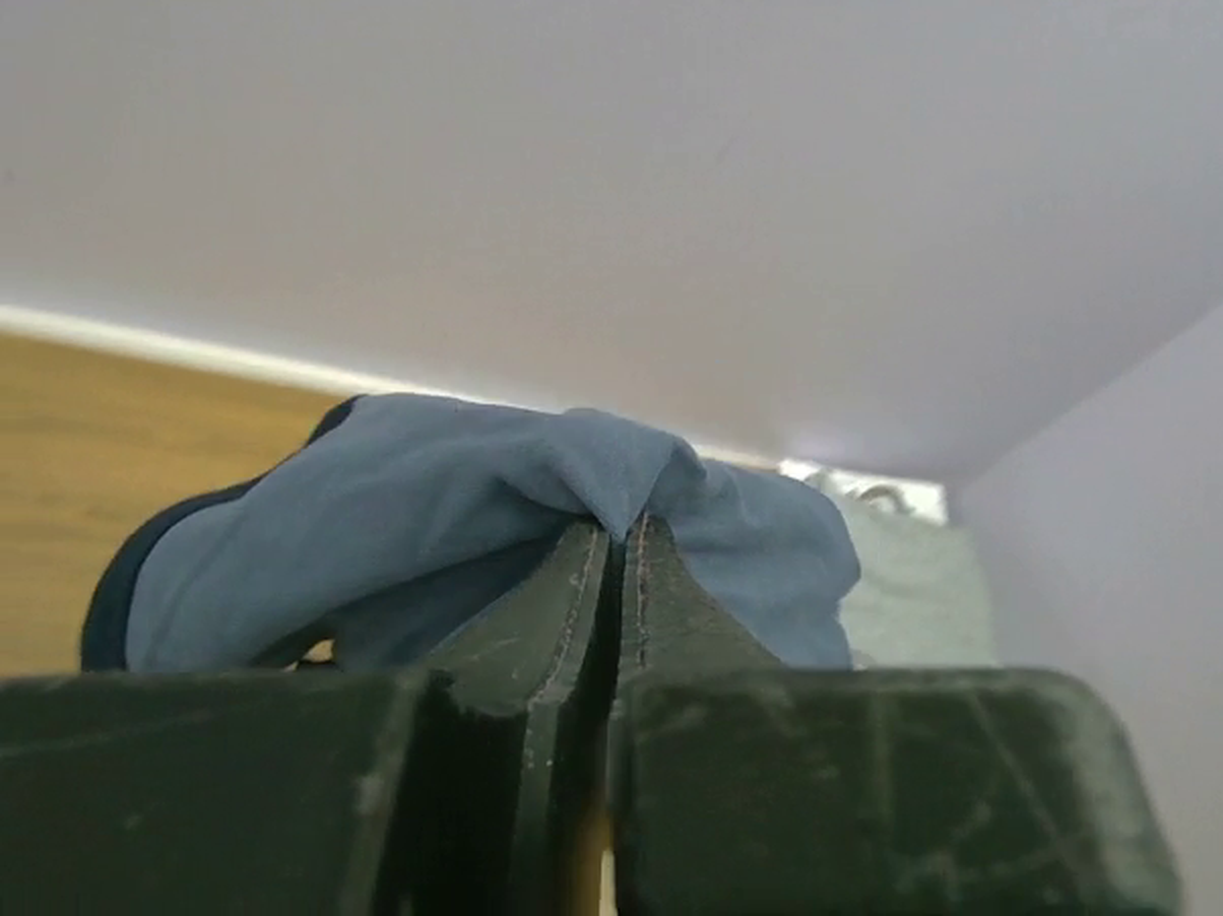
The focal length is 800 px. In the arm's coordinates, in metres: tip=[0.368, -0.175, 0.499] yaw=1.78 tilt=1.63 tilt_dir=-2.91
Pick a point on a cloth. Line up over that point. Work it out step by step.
Cloth: at (417, 504)
Spot straight below the gripper: (624, 526)
Offset right in the picture ≈ -0.036 m
Offset up in the picture ≈ 0.002 m
Picture right, in the arm's axes = (cos(yaw), sin(yaw)) = (cos(1.78), sin(1.78)) = (-0.208, 0.978)
Picture up, in the arm's axes = (-sin(yaw), cos(yaw)) = (-0.978, -0.208)
Move = offset right * picture right + offset up * picture up = -0.036 * (-0.208, 0.978) + 0.002 * (-0.978, -0.208) = (0.006, -0.036) m
Goal = tip + move = (0.368, -0.175) + (0.006, -0.036) = (0.374, -0.211) m
Distance to move = sqrt(0.006^2 + (-0.036)^2) = 0.036 m
Lined up before the move (within 0.02 m)? 0.036 >= 0.02, so no
